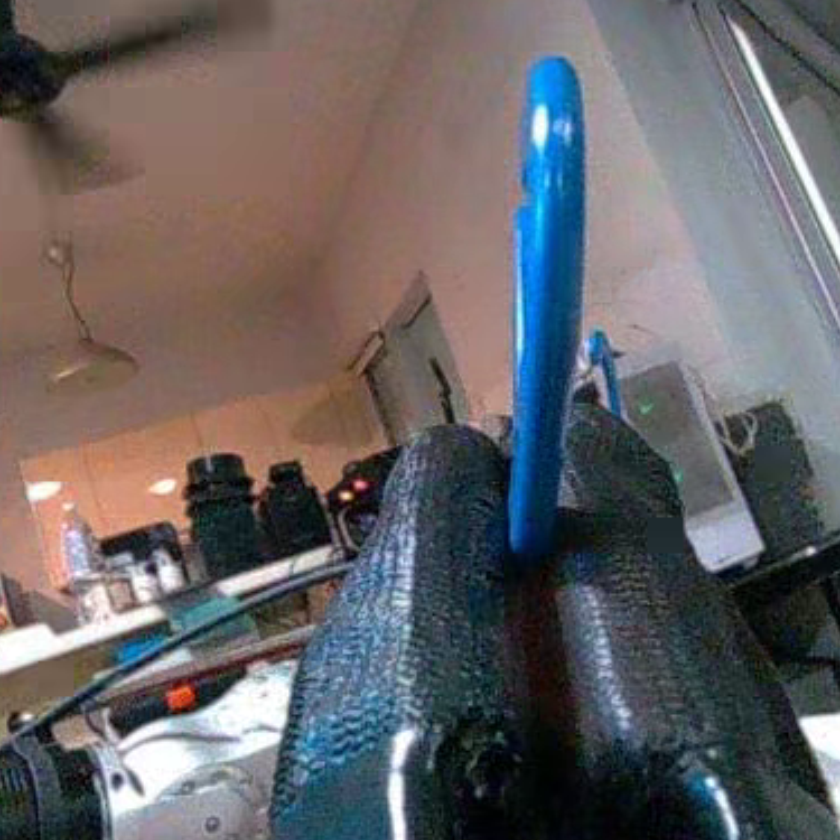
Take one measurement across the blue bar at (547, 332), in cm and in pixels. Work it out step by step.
Physical size ≈ 3.7 cm
Edge pixels: (544, 550), (552, 57)
Apparent size = √((552 - 544)² + (550 - 57)²) = 493 px
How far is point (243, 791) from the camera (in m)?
0.282
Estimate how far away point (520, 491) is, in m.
0.067
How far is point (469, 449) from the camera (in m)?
0.078
